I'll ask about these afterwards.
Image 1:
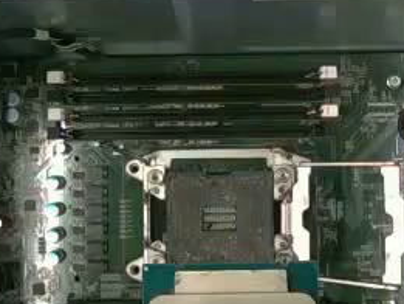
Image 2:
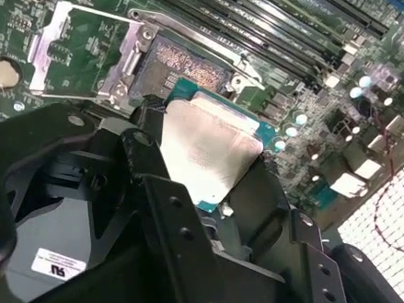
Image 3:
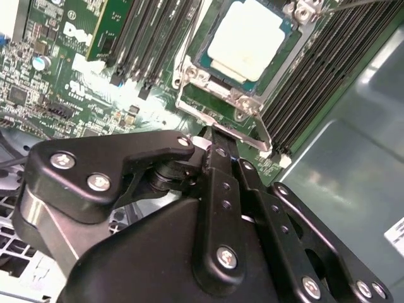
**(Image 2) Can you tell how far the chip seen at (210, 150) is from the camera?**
About 5.8 inches

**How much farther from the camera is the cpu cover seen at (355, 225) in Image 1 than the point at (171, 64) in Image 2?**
3.6 inches

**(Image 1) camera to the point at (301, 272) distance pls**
About 6.4 inches

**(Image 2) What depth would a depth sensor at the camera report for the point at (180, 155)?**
About 5.8 inches

